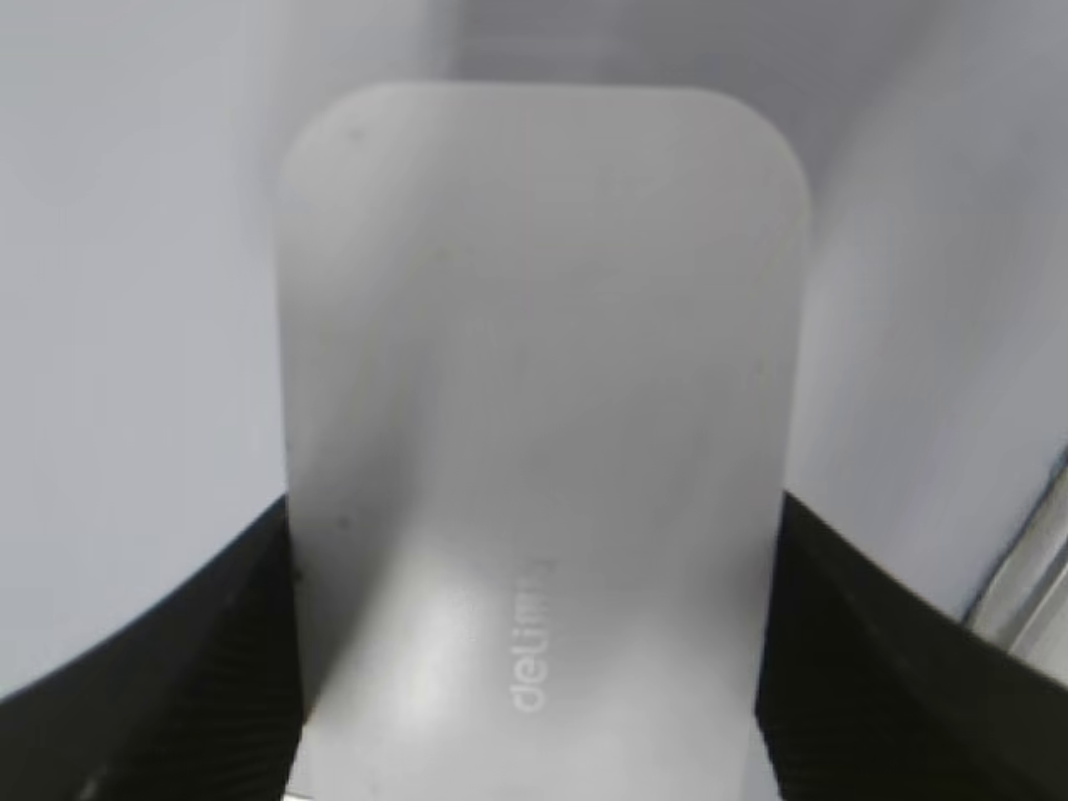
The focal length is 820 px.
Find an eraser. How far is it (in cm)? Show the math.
Pixel: (534, 418)
Endpoints: (286, 442), (785, 442)
Span in pixels = 785 - 286 = 499 px
Physical span: about 5.9 cm
Distance = focal length * physical span / span in pixels = 820 * 5.9 / 499 = 9.7 cm
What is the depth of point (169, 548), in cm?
21.9
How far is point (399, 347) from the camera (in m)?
0.093
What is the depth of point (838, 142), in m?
0.168
